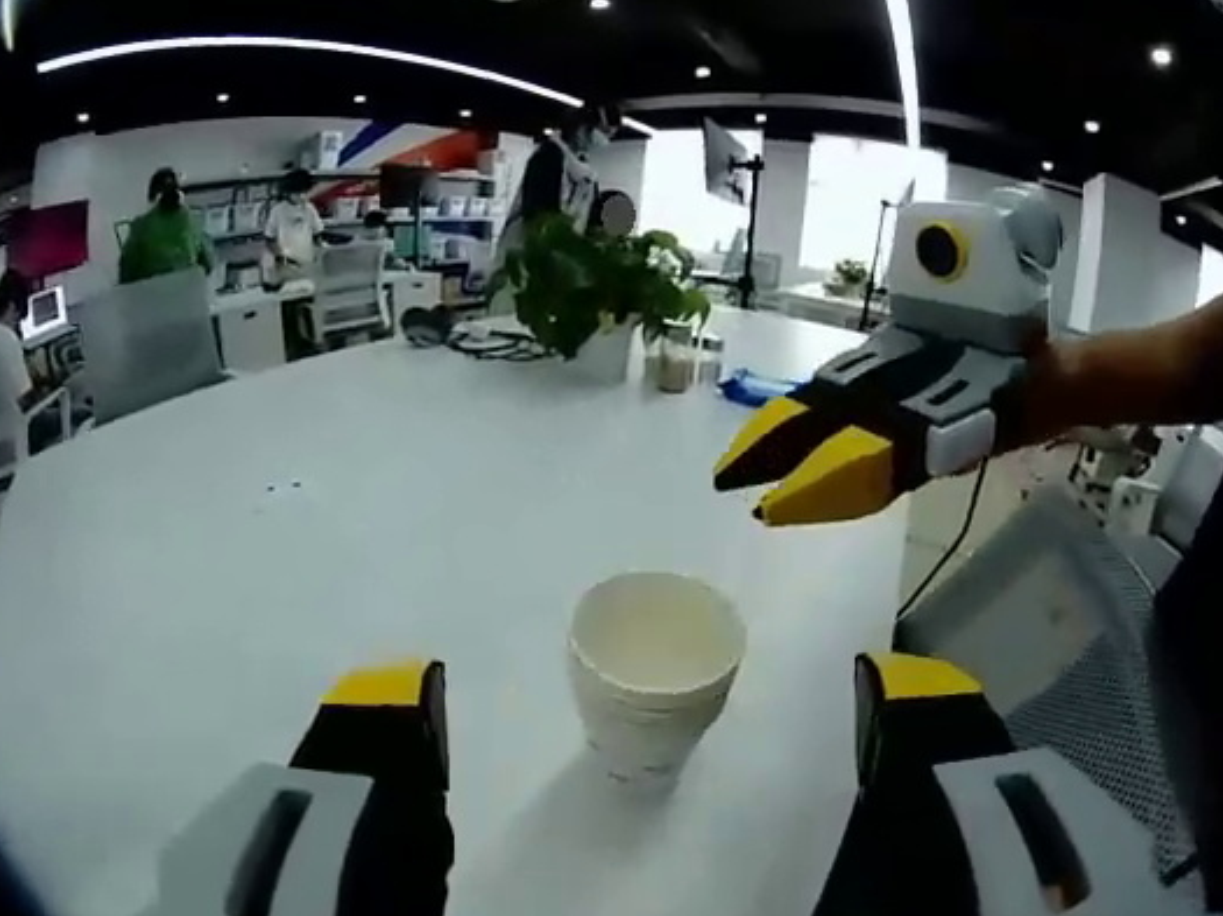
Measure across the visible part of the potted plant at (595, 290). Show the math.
True size ≈ 28.7 cm
Opposite edges: (539, 339), (663, 233)
Apparent size = √((663 − 539)² + (339 − 233)²) = 163 px
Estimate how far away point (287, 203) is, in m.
2.740
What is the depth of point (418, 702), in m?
0.076
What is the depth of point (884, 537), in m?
0.468
